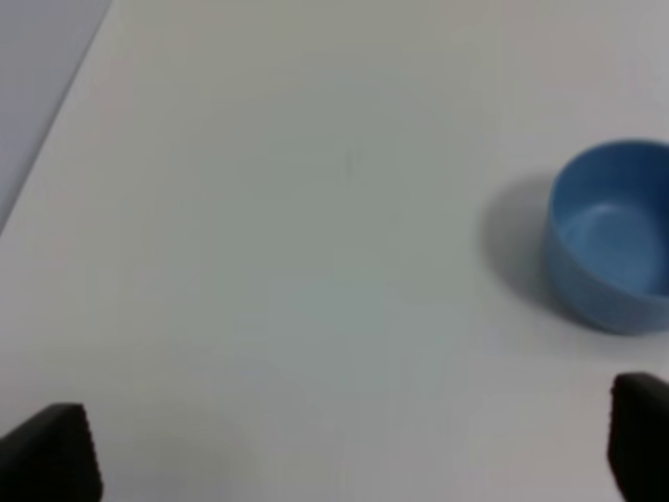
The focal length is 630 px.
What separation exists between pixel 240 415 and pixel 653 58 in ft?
1.481

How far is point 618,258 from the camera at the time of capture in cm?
42.9

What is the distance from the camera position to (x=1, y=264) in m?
0.444

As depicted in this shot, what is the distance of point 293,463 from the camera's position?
1.196ft

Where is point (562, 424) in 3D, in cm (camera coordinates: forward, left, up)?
(37.4, -13.0, -9.9)

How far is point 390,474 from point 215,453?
10.1cm

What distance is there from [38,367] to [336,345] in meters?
0.187

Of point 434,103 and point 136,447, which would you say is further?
point 434,103

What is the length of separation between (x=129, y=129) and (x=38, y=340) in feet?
0.621

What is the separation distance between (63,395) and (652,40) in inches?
21.50

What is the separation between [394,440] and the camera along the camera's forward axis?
371 mm

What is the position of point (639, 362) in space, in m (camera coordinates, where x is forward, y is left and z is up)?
(0.394, -0.184, -0.067)

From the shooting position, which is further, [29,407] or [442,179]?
[442,179]

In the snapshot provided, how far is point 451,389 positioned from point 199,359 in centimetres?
15.8

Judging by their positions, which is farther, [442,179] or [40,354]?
[442,179]

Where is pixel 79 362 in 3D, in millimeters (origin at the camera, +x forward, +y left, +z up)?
(402, 164, -68)

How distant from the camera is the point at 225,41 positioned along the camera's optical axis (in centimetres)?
57.3

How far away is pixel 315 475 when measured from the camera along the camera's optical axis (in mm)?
361

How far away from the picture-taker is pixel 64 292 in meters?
0.431

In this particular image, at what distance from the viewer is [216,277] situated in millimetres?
435

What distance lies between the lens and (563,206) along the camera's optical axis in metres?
0.429
